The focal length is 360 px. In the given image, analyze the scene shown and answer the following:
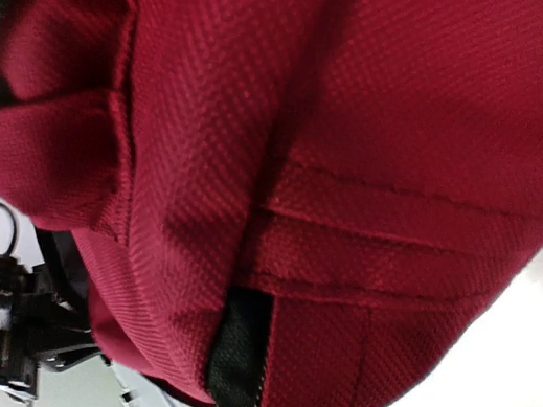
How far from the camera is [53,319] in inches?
9.04

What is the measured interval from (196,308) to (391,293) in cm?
3.7

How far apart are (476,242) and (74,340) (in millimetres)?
267

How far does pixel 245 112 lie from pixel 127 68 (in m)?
0.031

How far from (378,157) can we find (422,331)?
0.119 feet

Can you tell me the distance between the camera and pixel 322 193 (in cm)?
6.1

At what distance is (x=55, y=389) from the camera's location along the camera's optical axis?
1.334 meters

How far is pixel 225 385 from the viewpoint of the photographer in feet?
0.209

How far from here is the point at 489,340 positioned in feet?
0.371

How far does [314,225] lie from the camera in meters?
0.061

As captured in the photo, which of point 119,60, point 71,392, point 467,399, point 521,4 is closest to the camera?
point 521,4

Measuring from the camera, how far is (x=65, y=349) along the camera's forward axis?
0.736 ft

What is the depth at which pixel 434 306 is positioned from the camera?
66mm

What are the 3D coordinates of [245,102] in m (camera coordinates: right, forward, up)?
(-0.004, 0.053, 0.015)

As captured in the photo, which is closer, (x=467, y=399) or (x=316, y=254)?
(x=316, y=254)

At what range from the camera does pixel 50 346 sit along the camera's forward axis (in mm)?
217

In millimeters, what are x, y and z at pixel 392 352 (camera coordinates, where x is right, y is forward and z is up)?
(24, 64, -29)

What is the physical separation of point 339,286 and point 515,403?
0.116m

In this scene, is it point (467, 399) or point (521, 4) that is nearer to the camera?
point (521, 4)

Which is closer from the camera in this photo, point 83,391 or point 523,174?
point 523,174

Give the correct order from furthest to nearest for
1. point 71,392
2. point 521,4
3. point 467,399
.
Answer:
point 71,392, point 467,399, point 521,4

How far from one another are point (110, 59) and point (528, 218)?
0.094 meters

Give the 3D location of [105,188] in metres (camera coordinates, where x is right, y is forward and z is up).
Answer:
(-0.037, 0.075, 0.003)
